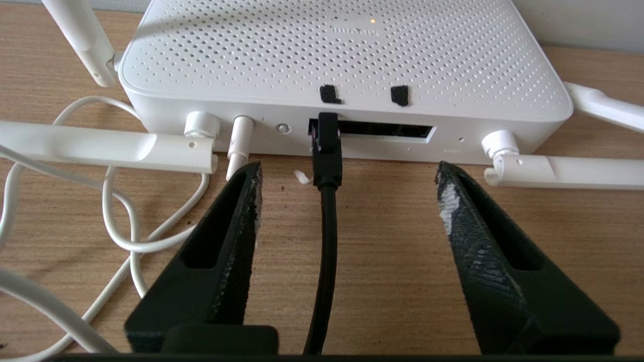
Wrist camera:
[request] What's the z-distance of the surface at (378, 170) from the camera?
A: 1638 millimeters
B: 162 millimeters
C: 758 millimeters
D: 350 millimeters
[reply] B
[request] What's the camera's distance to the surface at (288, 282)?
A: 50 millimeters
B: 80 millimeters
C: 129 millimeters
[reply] C
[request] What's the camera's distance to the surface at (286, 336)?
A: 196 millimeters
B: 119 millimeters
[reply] B
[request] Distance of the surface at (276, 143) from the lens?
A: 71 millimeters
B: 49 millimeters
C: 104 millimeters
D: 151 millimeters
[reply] D
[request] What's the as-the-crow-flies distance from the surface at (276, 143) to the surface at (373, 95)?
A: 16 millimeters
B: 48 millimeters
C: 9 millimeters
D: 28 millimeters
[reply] B
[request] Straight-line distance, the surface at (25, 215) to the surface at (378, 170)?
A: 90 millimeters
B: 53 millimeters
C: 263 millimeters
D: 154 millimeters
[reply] D
